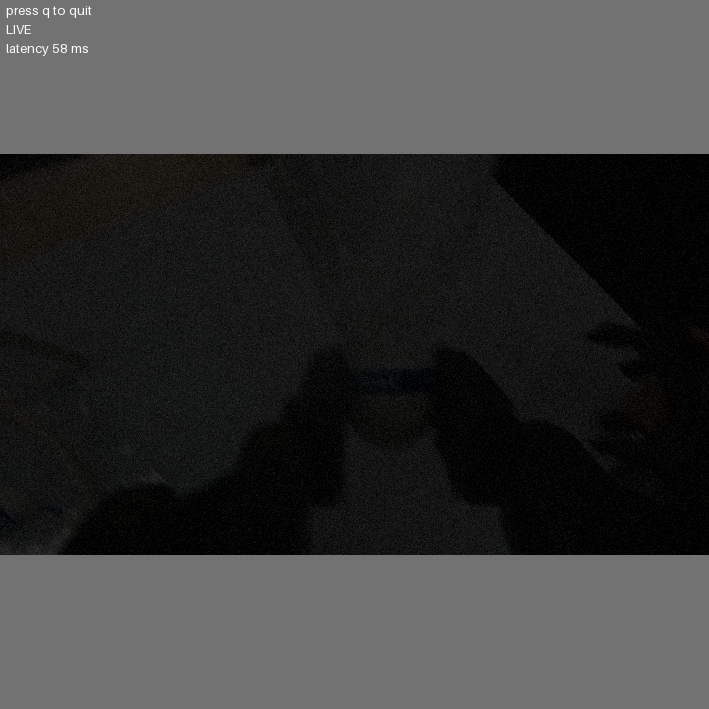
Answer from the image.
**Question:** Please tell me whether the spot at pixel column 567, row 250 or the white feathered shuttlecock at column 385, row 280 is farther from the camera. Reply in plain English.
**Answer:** It's the spot at pixel column 567, row 250.

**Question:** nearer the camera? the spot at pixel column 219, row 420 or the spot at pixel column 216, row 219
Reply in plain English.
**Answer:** Closer: the spot at pixel column 219, row 420

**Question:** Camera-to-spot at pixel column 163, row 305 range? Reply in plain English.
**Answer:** It's roughly 0.320 m from the lens.

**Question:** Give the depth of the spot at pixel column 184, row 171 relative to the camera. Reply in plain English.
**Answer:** That's 0.392 m.

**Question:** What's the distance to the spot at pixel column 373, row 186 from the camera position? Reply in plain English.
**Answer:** About 0.074 m.

